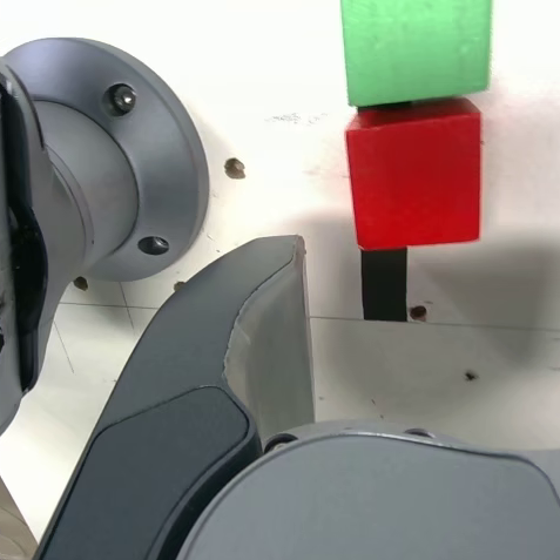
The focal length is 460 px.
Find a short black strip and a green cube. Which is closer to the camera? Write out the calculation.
Short black strip: pixel (384, 287), depth ≈ 20.7 cm
Green cube: pixel (415, 48), depth ≈ 12.4 cm
Depths: 12.4 < 20.7
Closer: green cube
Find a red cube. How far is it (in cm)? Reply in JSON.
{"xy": [412, 174], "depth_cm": 14.0}
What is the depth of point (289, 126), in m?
0.181
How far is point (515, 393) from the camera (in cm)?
22.0
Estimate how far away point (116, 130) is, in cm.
17.4
